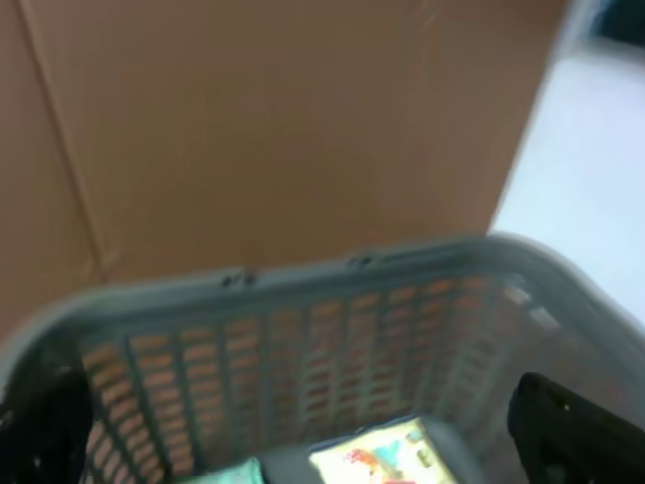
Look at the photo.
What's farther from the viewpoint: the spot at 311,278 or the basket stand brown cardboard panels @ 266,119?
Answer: basket stand brown cardboard panels @ 266,119
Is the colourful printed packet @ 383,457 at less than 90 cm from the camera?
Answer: Yes
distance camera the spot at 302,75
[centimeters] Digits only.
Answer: 46
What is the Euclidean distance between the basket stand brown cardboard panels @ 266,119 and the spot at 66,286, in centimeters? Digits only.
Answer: 29
